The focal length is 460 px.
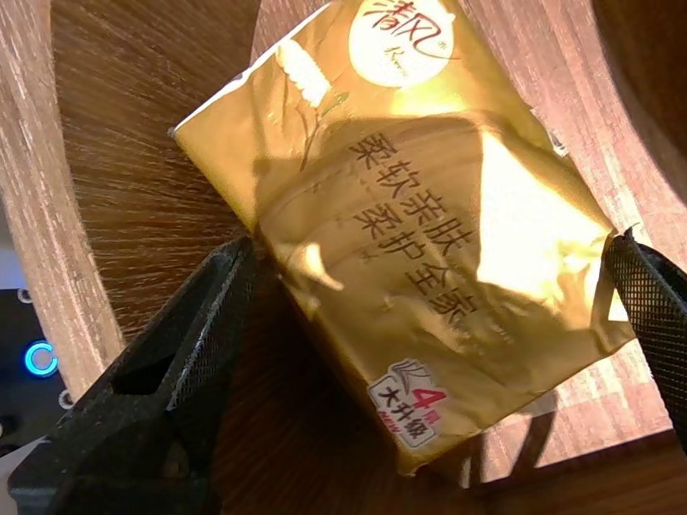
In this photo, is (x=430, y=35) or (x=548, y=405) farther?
(x=548, y=405)

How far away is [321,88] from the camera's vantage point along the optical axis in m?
0.131

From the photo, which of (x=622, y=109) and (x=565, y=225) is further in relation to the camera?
(x=622, y=109)

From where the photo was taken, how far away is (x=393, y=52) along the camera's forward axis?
124mm

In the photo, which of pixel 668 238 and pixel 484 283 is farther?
pixel 668 238

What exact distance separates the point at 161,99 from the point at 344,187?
77 millimetres

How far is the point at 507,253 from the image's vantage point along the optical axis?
0.116 meters

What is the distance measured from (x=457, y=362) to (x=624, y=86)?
128 millimetres

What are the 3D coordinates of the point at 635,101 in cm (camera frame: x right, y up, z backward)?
(11.2, 6.0, -16.4)

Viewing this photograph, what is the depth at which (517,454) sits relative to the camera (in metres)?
0.186

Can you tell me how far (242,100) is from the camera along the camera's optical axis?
0.137 meters

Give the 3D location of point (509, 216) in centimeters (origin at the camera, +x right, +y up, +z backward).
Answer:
(4.4, 1.1, -11.6)

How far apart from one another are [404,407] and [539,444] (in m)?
0.092

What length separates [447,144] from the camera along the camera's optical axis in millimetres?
118

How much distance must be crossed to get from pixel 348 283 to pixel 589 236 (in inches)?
2.55

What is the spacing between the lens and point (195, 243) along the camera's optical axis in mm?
159

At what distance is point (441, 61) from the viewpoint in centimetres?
12.1

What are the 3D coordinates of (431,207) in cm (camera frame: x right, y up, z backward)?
(2.4, 1.3, -11.9)

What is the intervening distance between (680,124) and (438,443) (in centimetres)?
14.8

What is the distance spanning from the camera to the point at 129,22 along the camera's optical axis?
0.479 feet

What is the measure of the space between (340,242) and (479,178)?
1.59 inches
